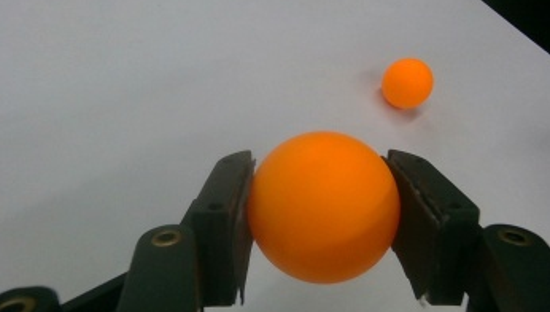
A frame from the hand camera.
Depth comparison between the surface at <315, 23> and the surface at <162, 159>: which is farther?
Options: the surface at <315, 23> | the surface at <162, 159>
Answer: the surface at <315, 23>
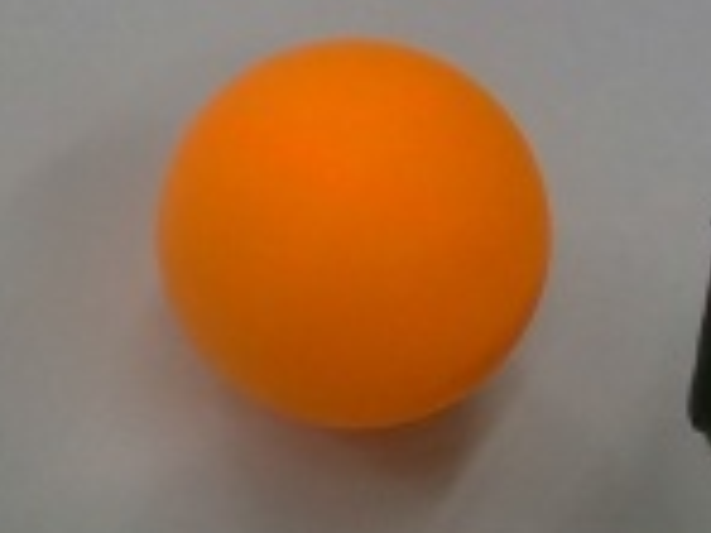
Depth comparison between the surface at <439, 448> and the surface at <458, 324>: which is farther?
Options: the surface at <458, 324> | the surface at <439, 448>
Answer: the surface at <439, 448>
